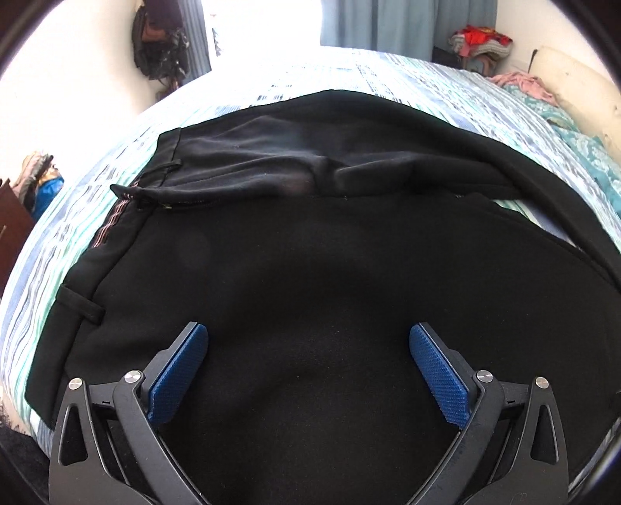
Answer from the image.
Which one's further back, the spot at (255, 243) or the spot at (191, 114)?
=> spot at (191, 114)
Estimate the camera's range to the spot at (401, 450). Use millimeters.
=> 67
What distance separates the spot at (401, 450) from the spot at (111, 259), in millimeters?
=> 195
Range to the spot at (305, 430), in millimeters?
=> 76
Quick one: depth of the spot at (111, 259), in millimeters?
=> 122
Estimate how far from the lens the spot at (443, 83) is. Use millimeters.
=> 592
